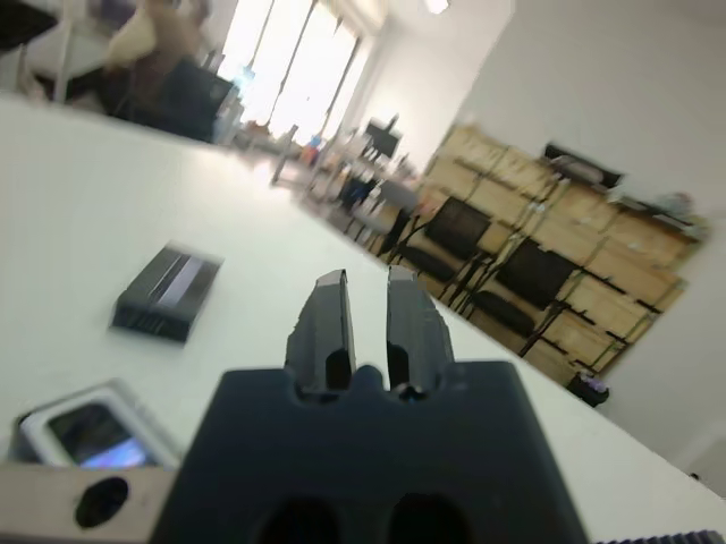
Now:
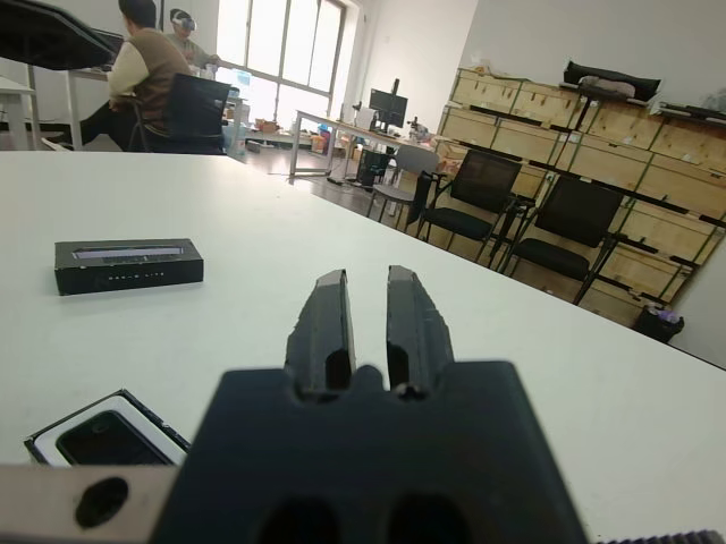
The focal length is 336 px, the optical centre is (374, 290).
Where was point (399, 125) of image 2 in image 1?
[388, 159]
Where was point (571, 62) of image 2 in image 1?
[552, 141]
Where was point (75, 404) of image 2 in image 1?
[56, 387]
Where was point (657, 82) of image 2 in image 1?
[618, 175]
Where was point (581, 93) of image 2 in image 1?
[556, 169]
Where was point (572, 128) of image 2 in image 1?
[541, 199]
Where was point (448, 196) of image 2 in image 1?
[421, 236]
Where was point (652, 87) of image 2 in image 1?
[614, 179]
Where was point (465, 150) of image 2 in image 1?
[444, 198]
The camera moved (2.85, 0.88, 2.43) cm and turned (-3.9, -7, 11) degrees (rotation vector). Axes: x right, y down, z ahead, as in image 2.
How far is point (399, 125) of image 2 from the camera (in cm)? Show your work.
In image 1: (388, 159)
Lens distortion: small
Without the rotation = (388, 159) rotated by (3.9, 7, -11) degrees = (402, 127)
Disparity in x = 402 - 399 = 3 px, too small to triangulate
Depth ≈ 398.5 cm
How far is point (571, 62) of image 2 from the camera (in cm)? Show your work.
In image 1: (552, 141)
Lens distortion: small
Without the rotation = (552, 141) rotated by (3.9, 7, -11) degrees = (578, 61)
Disparity in x = 578 - 571 = 7 px, too small to triangulate
Depth ≈ 255.3 cm
